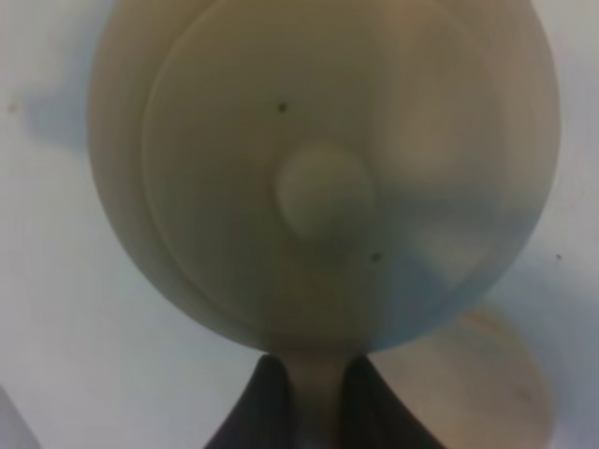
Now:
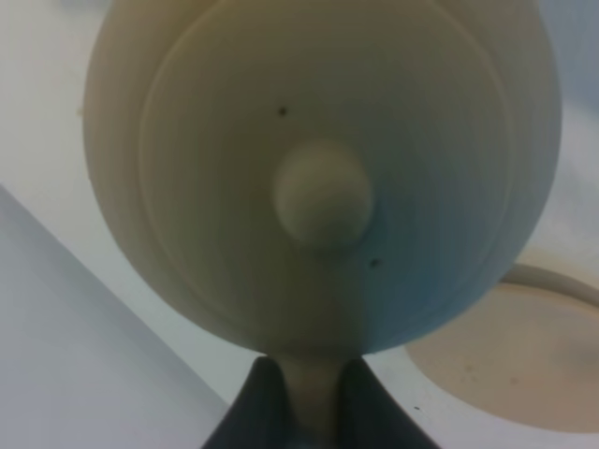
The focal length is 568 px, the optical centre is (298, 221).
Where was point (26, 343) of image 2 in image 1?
out of view
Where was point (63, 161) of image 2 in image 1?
out of view
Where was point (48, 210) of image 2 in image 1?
out of view
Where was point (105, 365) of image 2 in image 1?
out of view
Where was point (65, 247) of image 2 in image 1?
out of view
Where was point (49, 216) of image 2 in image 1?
out of view
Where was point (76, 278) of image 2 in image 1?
out of view
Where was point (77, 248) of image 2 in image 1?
out of view
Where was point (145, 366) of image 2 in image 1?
out of view
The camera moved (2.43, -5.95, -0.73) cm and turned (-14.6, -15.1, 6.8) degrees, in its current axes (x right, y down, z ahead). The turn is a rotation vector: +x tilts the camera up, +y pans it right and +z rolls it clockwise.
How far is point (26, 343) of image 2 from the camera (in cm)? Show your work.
In image 1: out of view, so can't triangulate
Depth ≈ 38.3 cm
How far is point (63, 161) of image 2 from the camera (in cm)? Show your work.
In image 1: out of view, so can't triangulate
Depth ≈ 30.0 cm
